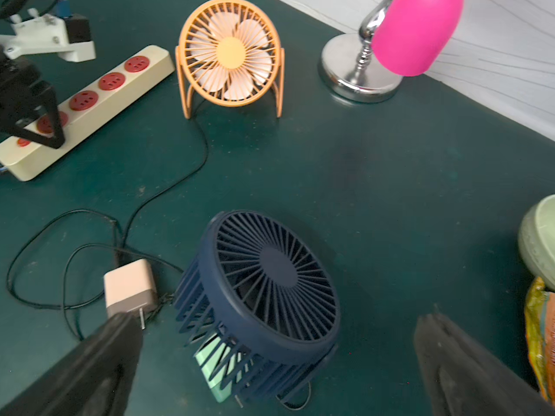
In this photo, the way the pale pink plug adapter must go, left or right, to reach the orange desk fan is right.
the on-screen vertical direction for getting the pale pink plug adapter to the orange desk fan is up
